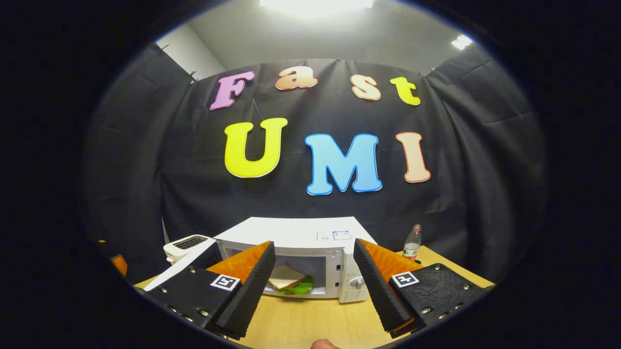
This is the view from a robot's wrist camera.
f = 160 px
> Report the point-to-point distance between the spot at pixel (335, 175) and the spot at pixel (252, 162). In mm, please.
369 mm.
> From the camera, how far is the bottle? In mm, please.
419 mm.
